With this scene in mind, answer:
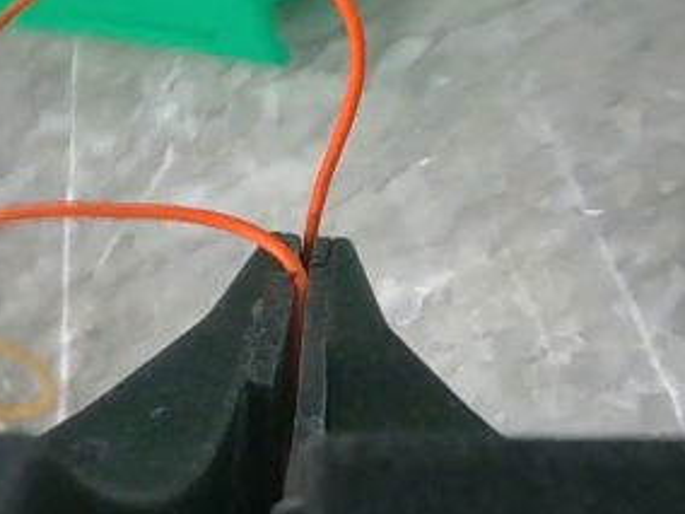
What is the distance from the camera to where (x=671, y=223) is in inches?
9.63

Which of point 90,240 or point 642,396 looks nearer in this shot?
point 642,396

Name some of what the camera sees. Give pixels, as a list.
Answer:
- thin orange wire (358, 73)

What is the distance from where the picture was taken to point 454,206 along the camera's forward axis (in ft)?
0.884

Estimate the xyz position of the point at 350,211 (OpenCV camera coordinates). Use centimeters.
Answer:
(0.2, -1.3, 28.3)

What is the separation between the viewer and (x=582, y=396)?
25.5 centimetres

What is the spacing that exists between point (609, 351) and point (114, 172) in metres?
0.157

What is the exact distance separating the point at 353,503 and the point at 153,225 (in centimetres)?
28.7

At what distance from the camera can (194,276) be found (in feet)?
1.005

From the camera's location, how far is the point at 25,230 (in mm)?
337

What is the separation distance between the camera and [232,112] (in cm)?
30.1

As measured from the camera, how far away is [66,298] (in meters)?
0.328

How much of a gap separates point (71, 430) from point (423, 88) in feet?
0.663

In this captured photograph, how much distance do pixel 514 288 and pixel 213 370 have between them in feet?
0.576

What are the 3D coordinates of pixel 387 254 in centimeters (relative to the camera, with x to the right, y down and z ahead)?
(1.2, -0.1, 27.8)

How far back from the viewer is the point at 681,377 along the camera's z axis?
0.801ft

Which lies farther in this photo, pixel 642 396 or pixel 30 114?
pixel 30 114
